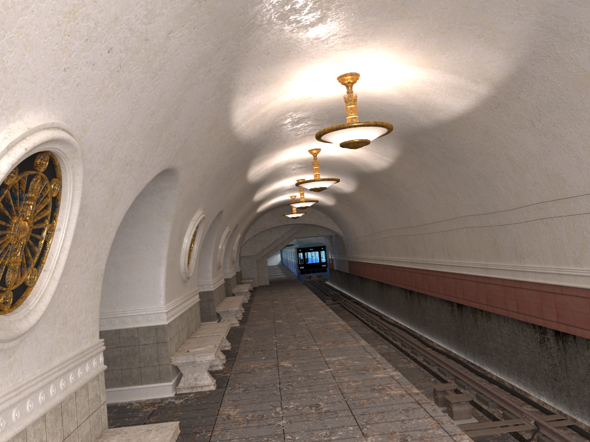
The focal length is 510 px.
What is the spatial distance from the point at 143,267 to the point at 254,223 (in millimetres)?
18597

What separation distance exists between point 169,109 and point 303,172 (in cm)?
1064

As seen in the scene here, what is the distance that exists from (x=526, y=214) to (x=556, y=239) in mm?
721

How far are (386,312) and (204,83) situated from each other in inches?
626

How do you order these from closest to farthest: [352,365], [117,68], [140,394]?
[117,68] < [140,394] < [352,365]

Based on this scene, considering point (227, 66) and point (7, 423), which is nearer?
point (7, 423)

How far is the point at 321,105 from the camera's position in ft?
25.8

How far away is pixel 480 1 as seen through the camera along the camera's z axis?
4.59m

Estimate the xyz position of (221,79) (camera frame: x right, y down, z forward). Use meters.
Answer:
(-0.69, -1.34, 4.83)

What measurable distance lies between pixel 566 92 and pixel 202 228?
6051 mm

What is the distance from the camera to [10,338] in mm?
2609

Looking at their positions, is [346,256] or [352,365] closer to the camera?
[352,365]

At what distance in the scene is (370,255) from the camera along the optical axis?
20.7 meters

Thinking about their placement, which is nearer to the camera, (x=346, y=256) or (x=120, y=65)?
(x=120, y=65)

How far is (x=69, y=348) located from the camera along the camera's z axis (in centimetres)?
364

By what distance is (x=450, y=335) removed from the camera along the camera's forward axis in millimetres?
12389

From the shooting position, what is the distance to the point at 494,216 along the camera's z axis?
8.86 m

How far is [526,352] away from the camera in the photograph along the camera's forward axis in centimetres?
867

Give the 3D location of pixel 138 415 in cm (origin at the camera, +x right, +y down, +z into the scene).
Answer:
(-189, 236, 619)

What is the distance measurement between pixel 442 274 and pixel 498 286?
2.96 m

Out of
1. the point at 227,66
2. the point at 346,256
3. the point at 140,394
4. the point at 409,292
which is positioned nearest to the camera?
the point at 227,66

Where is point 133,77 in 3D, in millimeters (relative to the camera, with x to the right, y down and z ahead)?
(-1059, -942, 3361)

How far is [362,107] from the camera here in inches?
322
